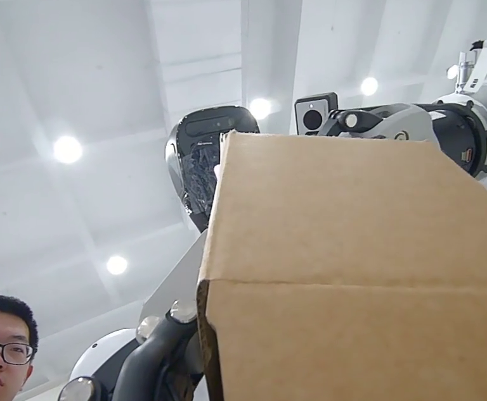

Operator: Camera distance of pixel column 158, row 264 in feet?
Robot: about 15.4 feet
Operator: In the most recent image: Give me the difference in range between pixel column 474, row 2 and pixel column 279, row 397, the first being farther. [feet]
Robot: about 14.8 feet
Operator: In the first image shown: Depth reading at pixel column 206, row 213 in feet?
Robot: about 1.6 feet
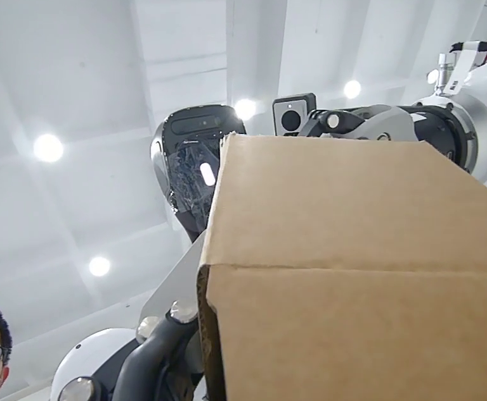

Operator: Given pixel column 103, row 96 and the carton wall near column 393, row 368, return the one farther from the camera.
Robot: pixel column 103, row 96
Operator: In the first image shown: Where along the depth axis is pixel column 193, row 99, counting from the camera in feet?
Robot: about 13.1 feet
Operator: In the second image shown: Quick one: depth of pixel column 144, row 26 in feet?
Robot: about 11.7 feet
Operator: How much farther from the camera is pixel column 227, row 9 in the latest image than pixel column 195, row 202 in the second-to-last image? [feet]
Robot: 11.4 feet
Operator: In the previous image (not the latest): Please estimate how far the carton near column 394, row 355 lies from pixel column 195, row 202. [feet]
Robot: about 1.5 feet
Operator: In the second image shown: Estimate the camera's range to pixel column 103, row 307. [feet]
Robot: about 14.9 feet
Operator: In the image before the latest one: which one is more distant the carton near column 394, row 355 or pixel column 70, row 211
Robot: pixel column 70, row 211
